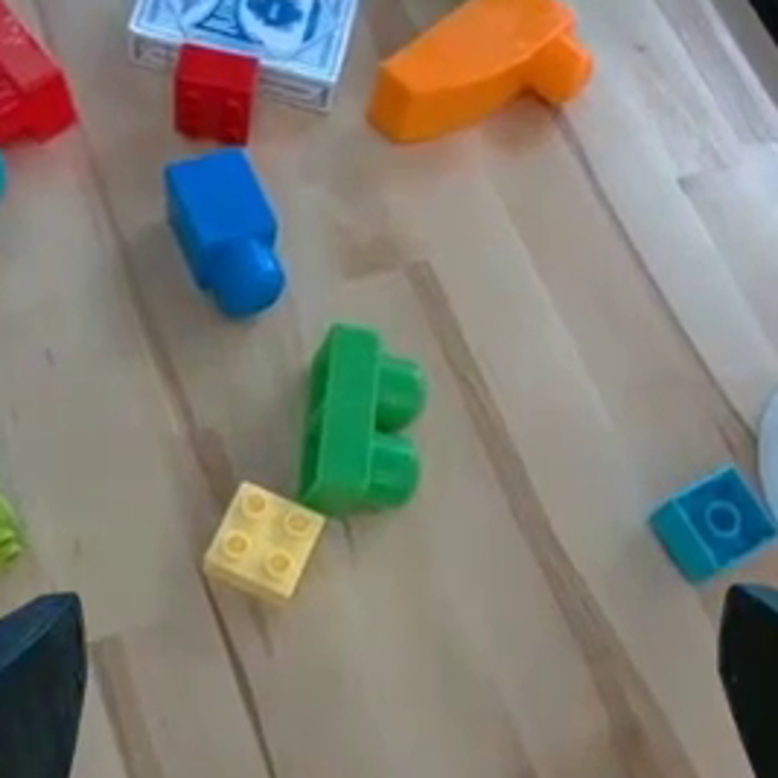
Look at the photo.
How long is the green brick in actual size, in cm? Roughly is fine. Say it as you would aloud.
seven centimetres
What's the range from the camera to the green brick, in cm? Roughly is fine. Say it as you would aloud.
thirty-three centimetres
